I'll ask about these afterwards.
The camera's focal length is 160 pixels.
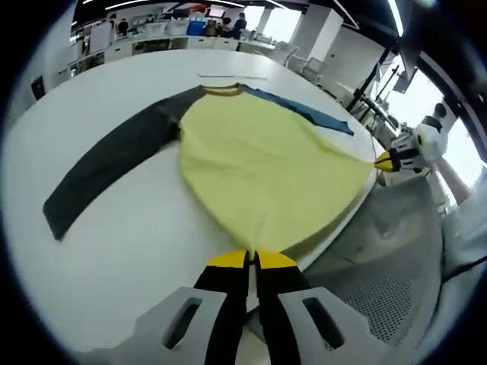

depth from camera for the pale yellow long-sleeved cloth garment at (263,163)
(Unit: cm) 24.9 centimeters
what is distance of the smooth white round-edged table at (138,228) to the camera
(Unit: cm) 14.8 centimeters
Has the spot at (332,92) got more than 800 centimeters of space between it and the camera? no
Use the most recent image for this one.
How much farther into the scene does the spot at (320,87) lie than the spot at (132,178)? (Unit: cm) 405.1 centimeters
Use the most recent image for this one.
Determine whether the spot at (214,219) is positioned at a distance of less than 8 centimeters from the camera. no
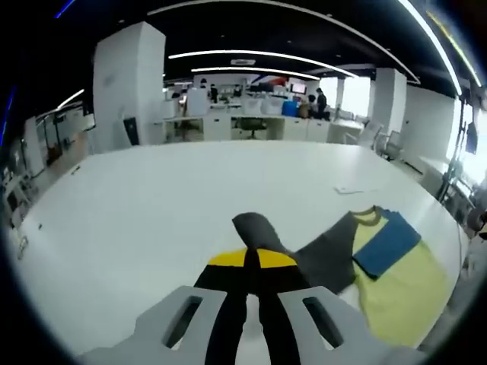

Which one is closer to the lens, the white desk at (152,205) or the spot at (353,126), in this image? the white desk at (152,205)
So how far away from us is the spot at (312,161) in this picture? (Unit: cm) 73.9 centimeters
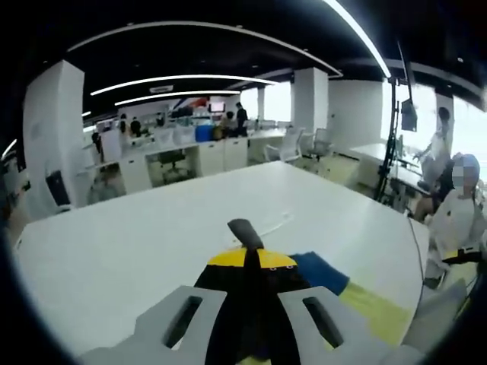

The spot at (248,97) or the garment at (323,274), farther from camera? the spot at (248,97)
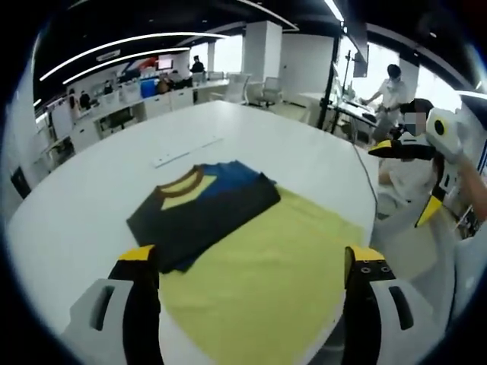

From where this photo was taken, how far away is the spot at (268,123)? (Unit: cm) 76.0 centimeters
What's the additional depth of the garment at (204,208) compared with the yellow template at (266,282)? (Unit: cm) 11.0 centimeters
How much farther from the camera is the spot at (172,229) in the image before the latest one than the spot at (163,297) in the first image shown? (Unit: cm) 40.5 centimeters
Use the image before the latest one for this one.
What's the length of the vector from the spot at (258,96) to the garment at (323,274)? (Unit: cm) 777.7 centimeters
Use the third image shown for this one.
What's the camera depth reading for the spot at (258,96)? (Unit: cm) 688.5 centimeters
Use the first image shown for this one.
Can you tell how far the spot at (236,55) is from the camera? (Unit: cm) 79.7 centimeters
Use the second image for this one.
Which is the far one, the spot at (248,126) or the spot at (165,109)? the spot at (248,126)
